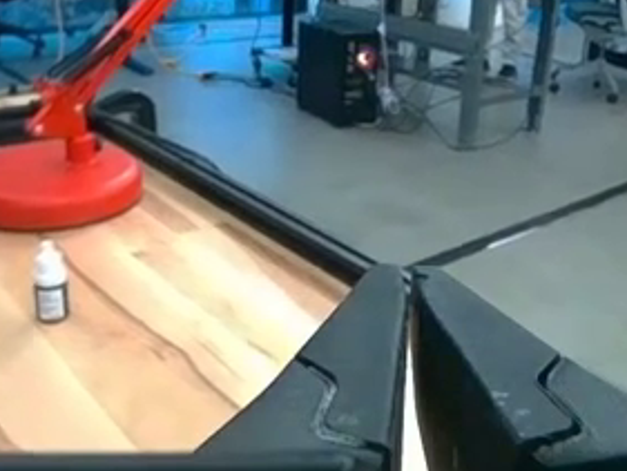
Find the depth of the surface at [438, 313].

Approximately 0.09 m

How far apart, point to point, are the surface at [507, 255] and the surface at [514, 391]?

Approximately 2.18 m

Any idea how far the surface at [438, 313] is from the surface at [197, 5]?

Approximately 4.51 m

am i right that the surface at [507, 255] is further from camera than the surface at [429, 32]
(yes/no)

No

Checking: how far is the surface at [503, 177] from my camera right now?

Approximately 2.75 m

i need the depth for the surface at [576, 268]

Approximately 2.11 m

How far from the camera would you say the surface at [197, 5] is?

Approximately 4.32 m

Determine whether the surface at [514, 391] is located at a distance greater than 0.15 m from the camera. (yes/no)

No

